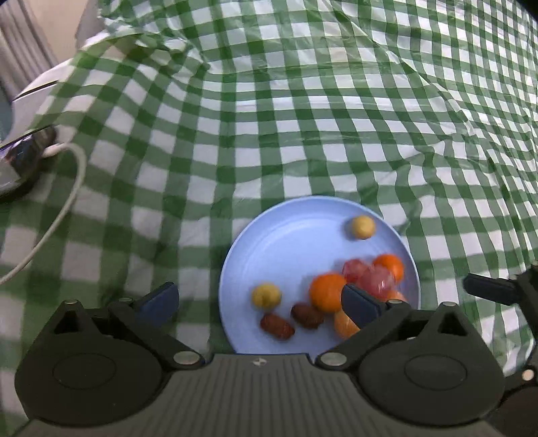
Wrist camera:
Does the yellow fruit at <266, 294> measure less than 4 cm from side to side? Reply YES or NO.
YES.
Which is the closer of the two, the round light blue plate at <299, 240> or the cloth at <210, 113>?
Should be the round light blue plate.
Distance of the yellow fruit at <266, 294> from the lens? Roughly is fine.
Its depth is about 9 in.
